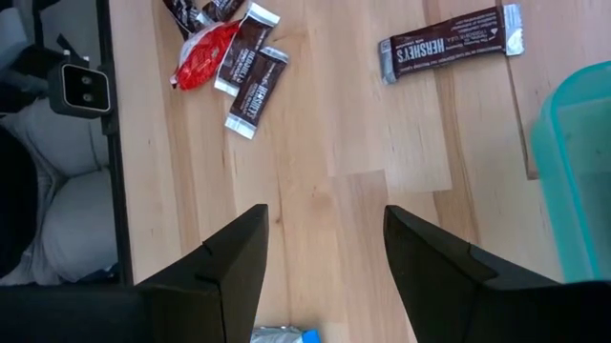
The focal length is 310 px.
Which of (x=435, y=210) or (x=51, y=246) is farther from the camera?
(x=51, y=246)

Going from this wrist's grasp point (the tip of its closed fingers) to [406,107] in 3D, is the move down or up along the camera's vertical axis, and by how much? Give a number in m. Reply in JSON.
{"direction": "up", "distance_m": 0.064}

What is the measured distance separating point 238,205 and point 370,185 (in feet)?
0.391

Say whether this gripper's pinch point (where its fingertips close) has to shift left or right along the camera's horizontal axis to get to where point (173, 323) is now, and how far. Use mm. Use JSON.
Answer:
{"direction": "left", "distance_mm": 28}

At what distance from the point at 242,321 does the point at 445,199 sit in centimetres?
17.7

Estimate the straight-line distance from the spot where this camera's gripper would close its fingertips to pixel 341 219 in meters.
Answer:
0.134

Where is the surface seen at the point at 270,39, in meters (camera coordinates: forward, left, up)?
(0.265, 0.029, 0.112)

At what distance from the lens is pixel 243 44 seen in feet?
0.860

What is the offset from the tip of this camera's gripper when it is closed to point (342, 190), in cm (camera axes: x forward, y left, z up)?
(13.1, -1.9, 0.3)

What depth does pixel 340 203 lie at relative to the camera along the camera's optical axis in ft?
0.790

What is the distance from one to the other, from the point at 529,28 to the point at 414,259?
0.194m

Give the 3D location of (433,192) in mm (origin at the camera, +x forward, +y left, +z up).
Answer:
(215, -90, -16)

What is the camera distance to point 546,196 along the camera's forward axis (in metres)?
0.188

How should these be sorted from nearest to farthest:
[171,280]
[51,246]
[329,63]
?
[171,280]
[329,63]
[51,246]

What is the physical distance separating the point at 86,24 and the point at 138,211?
1.847 m

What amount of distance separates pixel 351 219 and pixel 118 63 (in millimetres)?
304

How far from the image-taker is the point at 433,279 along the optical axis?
0.075 m

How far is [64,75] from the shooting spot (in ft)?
0.960

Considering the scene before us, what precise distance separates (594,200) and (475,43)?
0.385ft

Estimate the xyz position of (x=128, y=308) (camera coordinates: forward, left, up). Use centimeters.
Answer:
(3.4, 1.9, -1.5)

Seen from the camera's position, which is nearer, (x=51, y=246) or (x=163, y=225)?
(x=163, y=225)

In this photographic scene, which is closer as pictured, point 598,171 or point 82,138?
point 598,171

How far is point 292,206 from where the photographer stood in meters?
0.256

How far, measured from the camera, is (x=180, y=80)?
0.913ft

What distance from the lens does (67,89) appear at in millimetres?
293

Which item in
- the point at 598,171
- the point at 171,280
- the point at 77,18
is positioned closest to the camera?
the point at 171,280

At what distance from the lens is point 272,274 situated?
0.263 metres
